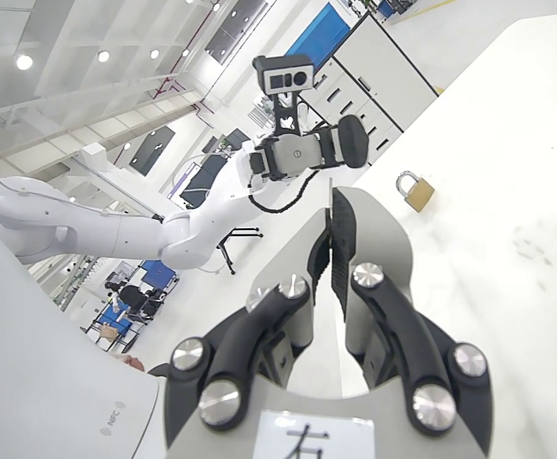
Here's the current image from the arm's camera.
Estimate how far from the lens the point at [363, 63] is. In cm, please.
176.9
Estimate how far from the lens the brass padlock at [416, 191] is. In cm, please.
41.1
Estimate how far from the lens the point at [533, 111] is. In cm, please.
31.6
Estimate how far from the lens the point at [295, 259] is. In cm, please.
10.0
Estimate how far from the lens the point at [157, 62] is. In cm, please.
529.9
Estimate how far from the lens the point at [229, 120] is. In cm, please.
562.7
